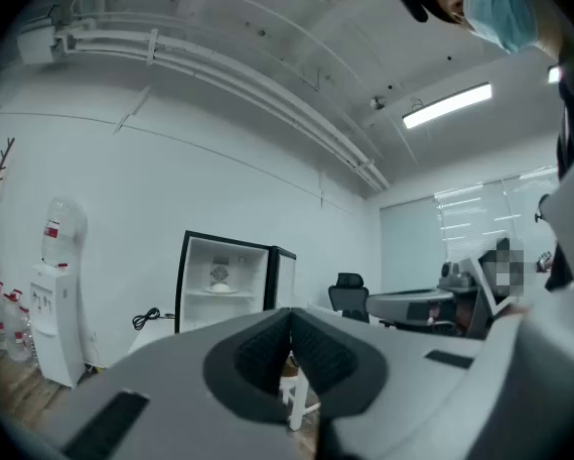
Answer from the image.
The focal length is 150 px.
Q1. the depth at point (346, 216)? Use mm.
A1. 2391 millimeters

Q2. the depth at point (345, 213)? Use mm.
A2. 2385 millimeters

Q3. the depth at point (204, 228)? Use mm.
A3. 1184 millimeters

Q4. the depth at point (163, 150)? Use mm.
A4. 1034 millimeters

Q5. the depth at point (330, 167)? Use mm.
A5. 2342 millimeters

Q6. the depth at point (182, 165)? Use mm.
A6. 1129 millimeters

